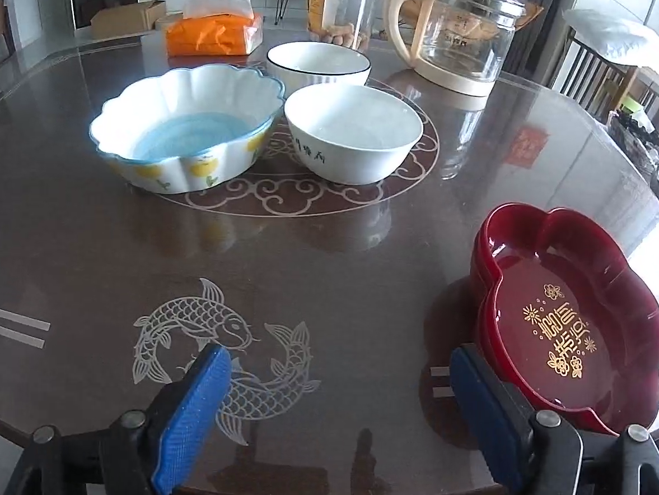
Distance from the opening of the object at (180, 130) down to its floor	4.4 centimetres
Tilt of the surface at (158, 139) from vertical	86°
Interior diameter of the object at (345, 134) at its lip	10.4 centimetres
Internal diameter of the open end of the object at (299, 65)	10.5 centimetres
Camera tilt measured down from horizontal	50°
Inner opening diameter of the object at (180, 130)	16.3 centimetres
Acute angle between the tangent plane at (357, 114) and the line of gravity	41°
